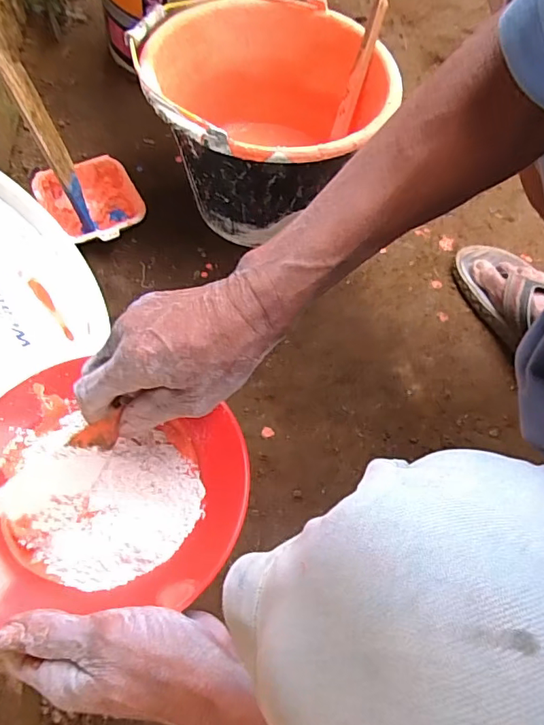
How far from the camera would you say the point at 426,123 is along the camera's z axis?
278mm

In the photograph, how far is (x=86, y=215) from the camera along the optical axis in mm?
682

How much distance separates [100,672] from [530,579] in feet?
0.743

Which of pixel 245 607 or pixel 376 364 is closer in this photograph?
pixel 245 607

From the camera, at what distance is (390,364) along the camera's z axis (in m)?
0.636

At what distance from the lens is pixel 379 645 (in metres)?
0.136

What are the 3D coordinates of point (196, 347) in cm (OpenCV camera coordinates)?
(-4.3, -0.8, 29.9)

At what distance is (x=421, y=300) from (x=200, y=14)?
0.453m

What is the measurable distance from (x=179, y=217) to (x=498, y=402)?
479mm

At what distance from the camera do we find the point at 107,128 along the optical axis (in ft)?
2.645

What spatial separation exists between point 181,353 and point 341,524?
0.164m

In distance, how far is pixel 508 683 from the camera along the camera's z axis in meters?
0.123

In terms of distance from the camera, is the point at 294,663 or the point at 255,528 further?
the point at 255,528

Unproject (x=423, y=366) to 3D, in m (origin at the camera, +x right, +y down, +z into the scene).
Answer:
(0.187, 0.005, 0.639)

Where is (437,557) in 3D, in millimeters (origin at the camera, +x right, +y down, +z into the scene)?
(44, 52, 139)

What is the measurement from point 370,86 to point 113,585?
622 mm

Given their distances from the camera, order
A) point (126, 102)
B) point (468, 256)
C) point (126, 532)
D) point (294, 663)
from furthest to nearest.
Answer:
point (126, 102), point (468, 256), point (126, 532), point (294, 663)

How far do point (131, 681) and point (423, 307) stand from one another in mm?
555

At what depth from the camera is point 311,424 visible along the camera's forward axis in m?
0.586

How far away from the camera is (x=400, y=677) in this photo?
130 millimetres

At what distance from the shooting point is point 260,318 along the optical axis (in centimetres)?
30.4

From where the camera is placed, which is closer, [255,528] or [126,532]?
[126,532]

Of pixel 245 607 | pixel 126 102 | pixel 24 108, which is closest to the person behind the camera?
pixel 245 607
